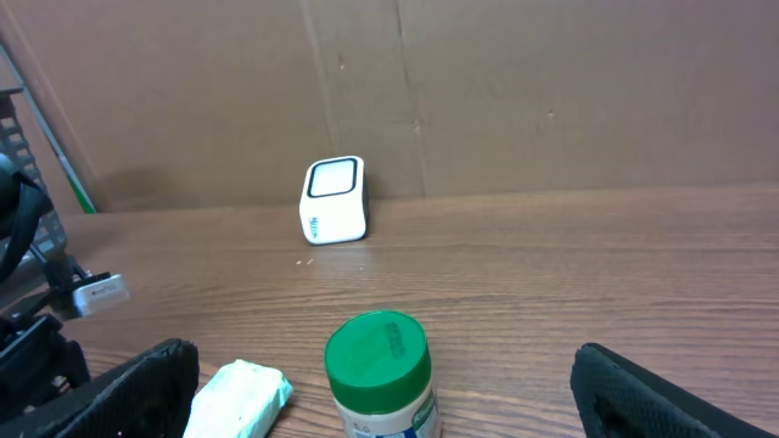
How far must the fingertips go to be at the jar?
15.3 cm
